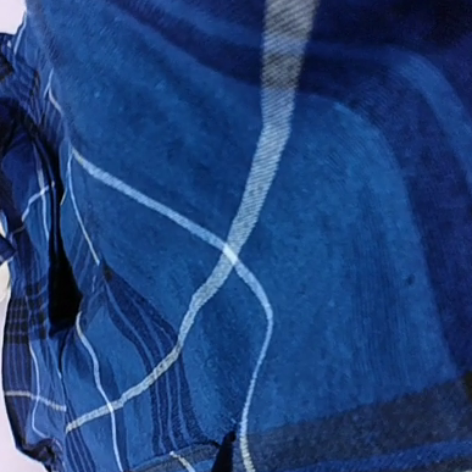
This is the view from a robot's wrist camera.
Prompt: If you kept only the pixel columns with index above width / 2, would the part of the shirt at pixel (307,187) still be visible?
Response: yes

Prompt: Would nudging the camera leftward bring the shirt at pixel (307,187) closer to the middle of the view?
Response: no

